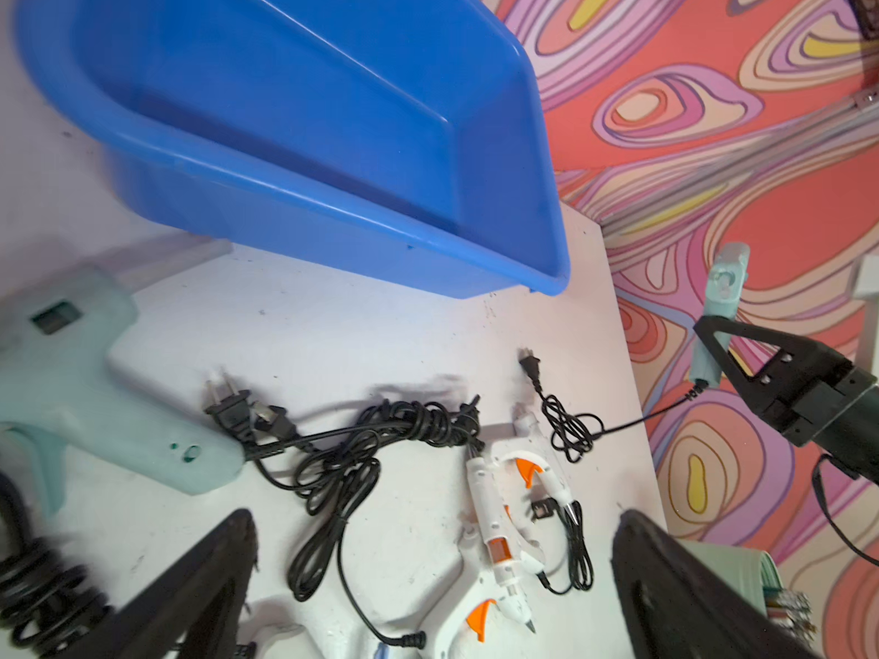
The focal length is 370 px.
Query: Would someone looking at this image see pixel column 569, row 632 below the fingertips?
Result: Yes.
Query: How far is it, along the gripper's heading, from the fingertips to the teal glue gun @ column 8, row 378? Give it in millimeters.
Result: Around 80 millimeters to go.
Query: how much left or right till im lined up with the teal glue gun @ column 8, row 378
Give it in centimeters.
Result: Close to 19.7 centimeters to the left.
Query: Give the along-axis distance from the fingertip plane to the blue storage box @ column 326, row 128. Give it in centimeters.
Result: 36.0 centimeters along the approach axis.
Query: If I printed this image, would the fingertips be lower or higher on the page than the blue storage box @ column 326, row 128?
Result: In the image, the fingertips appear lower than the blue storage box @ column 326, row 128.
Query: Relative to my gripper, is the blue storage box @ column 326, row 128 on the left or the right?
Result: I'm going with left.
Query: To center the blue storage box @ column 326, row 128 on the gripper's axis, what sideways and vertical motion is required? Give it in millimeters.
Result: It's 109 millimeters to the left and 80 millimeters up in the gripper's frame.
